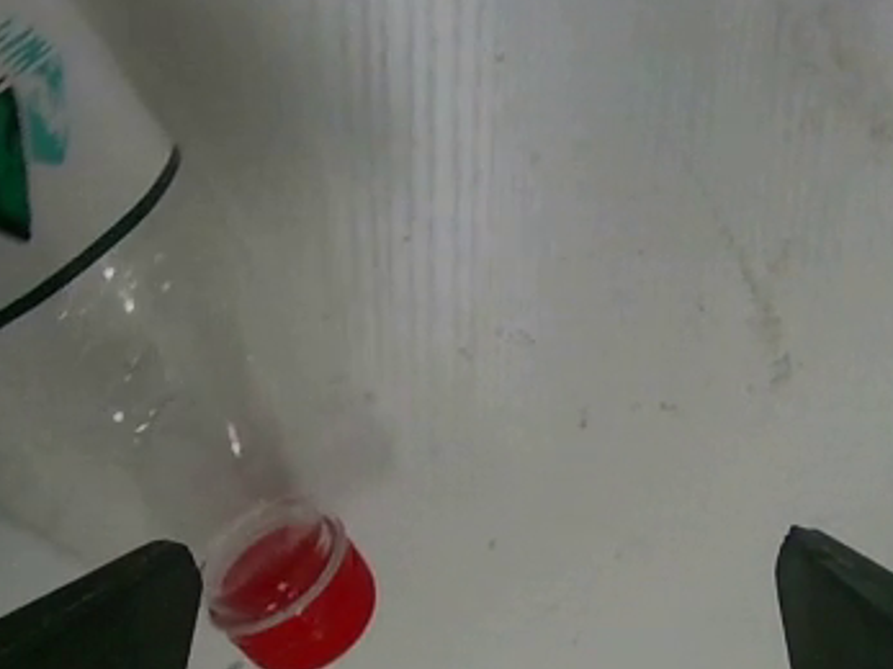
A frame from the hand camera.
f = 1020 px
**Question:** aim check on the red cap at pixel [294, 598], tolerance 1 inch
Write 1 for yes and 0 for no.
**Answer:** 0

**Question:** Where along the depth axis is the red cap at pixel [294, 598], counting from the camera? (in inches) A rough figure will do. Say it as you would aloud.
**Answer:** Eight inches

